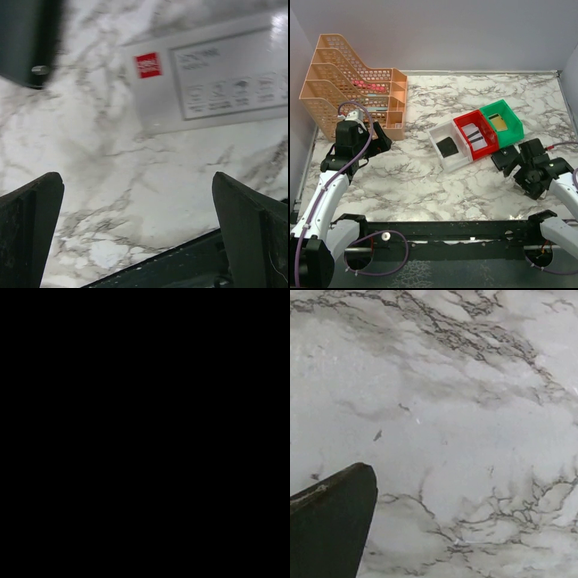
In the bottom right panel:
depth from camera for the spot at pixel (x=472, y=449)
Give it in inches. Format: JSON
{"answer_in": 11}
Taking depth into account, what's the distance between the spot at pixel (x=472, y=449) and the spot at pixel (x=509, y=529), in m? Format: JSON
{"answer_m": 0.05}
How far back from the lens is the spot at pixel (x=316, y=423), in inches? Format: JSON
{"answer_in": 10}
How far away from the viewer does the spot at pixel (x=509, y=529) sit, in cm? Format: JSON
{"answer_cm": 29}
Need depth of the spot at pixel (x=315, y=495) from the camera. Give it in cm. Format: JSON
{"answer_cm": 12}
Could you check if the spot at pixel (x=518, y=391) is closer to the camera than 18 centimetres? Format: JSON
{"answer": false}
